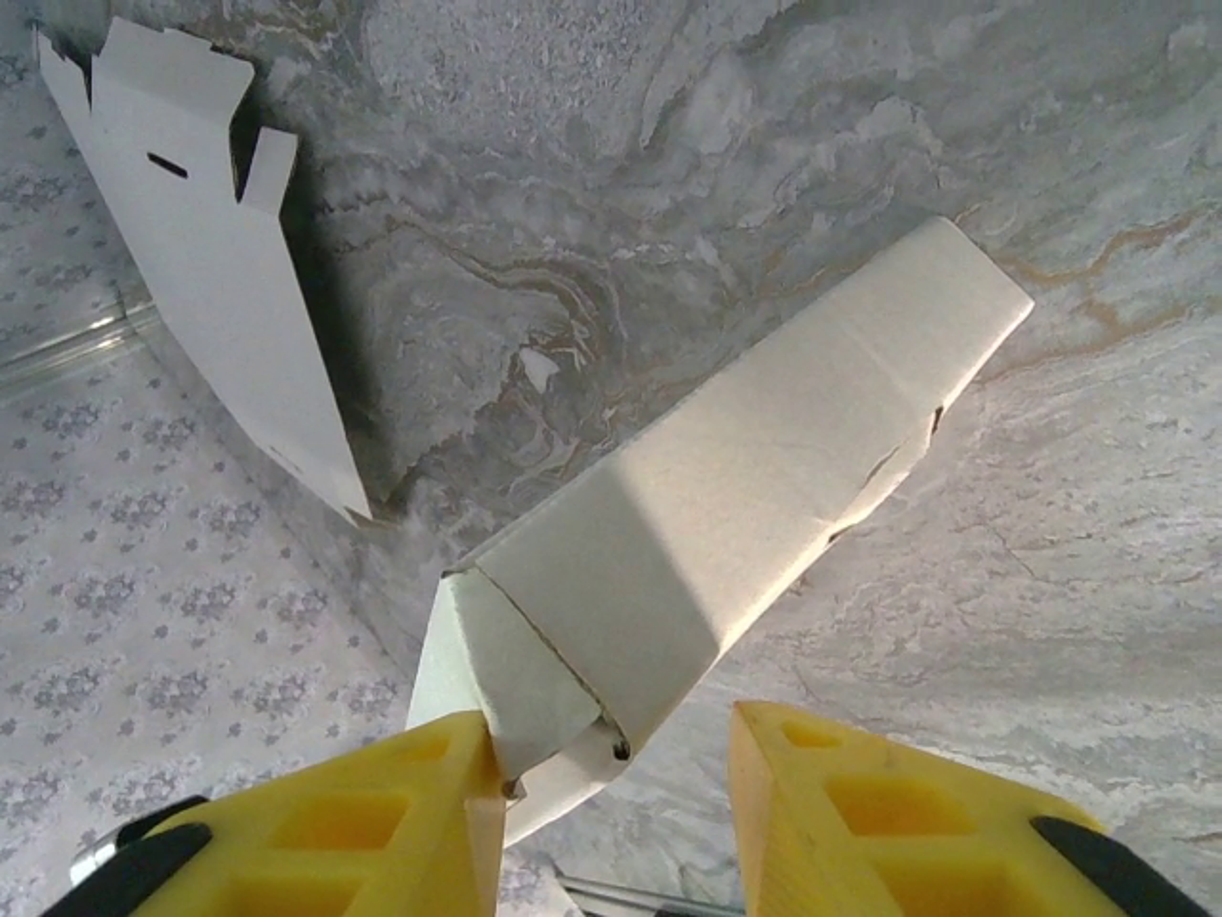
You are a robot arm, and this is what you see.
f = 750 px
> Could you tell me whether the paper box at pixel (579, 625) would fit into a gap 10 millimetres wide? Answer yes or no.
no
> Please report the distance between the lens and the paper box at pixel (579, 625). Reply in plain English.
Somewhere near 92 millimetres.
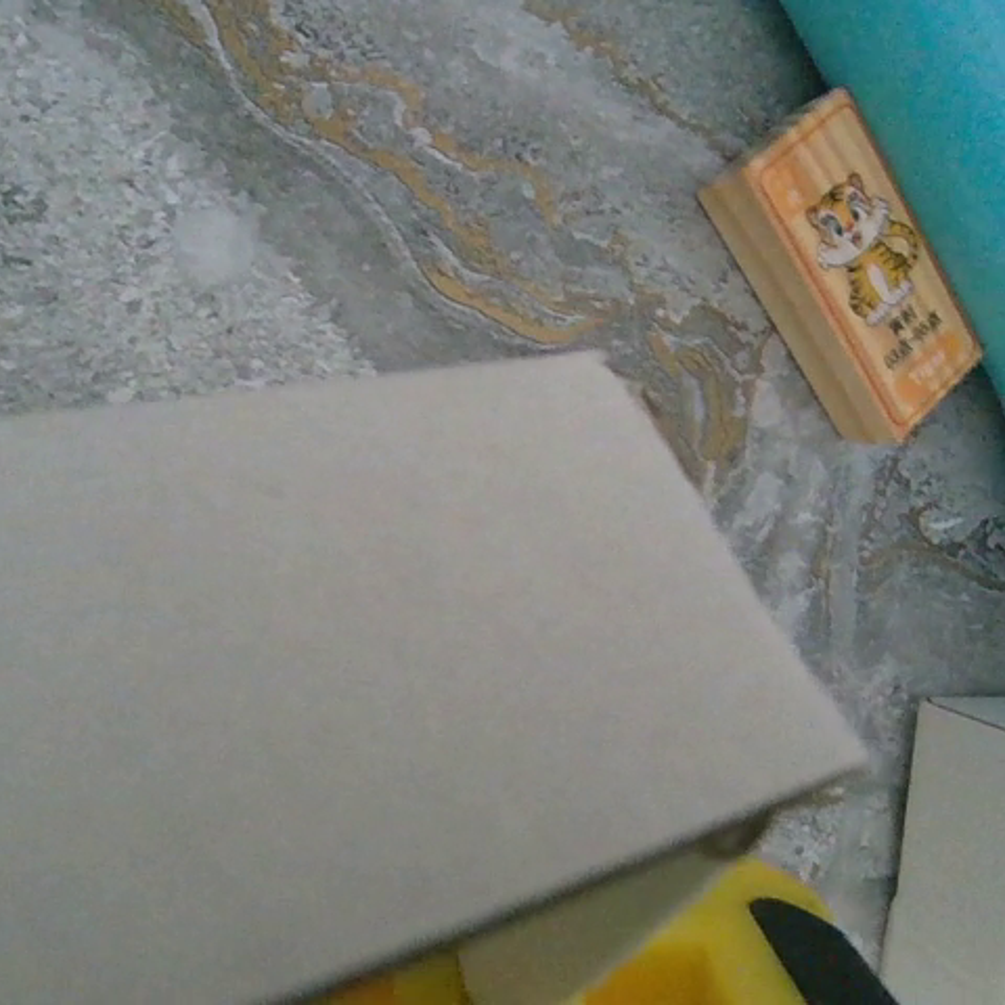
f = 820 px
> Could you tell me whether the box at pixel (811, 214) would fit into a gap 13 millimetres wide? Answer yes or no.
no
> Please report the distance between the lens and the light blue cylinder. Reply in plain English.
Somewhere near 138 millimetres.
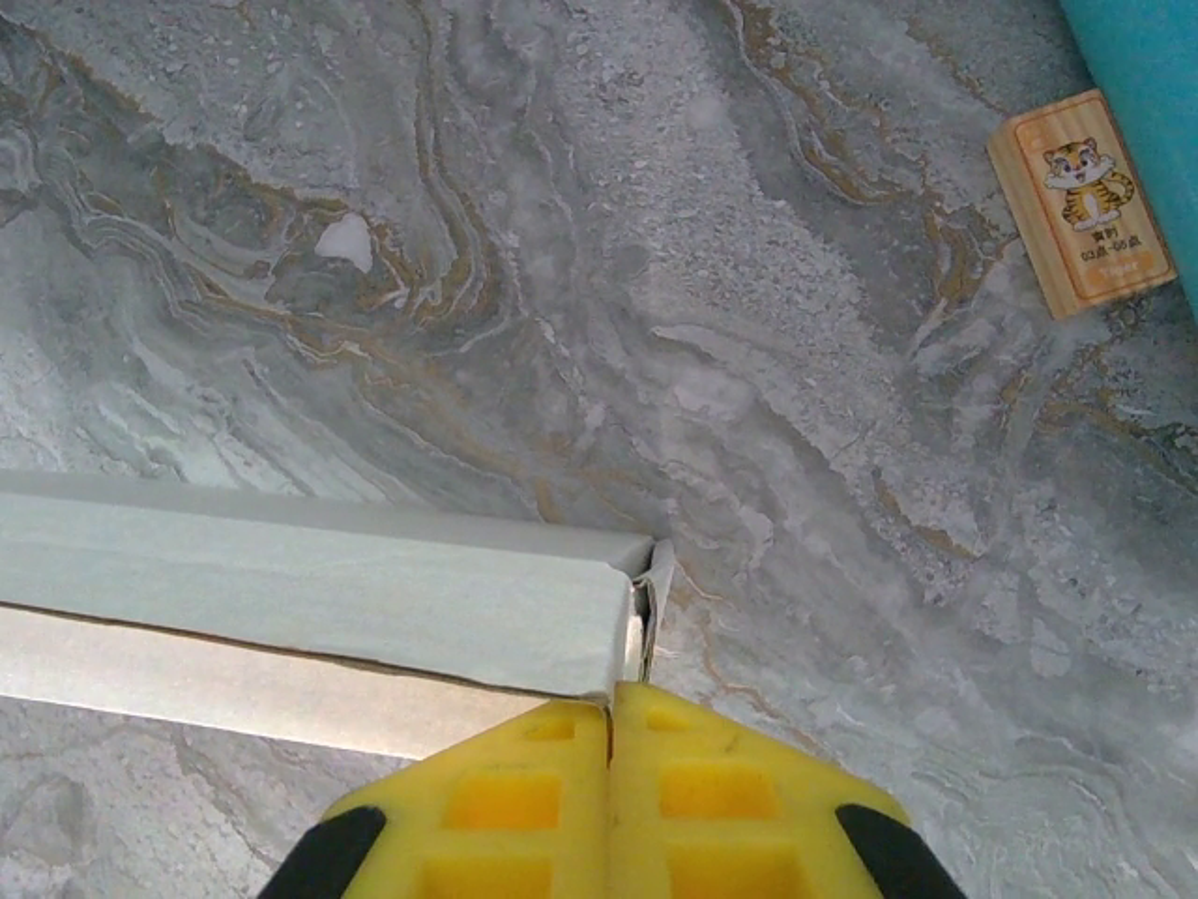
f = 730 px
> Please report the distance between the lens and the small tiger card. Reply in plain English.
Somewhere near 208 millimetres.
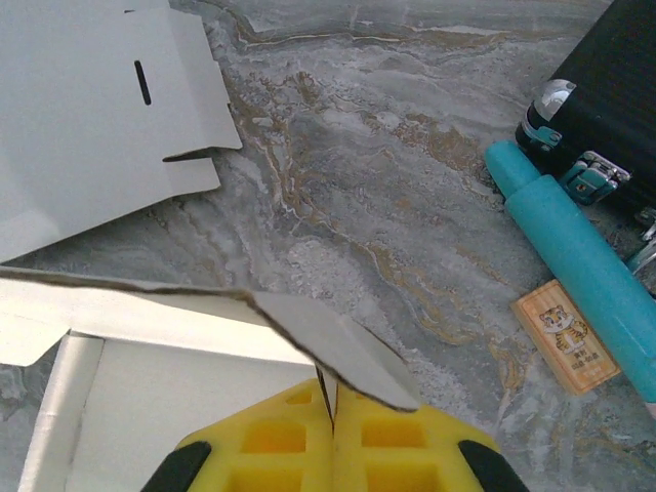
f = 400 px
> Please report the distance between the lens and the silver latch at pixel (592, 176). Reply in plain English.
Somewhere near 219 millimetres.
